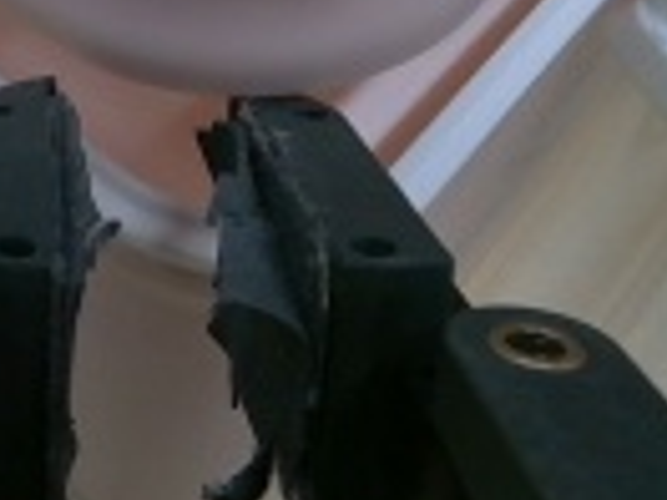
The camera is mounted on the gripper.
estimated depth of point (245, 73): 3.8 inches
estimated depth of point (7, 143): 3.5 inches
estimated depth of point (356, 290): 3.1 inches
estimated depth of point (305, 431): 3.2 inches
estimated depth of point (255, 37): 3.7 inches
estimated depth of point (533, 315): 3.1 inches
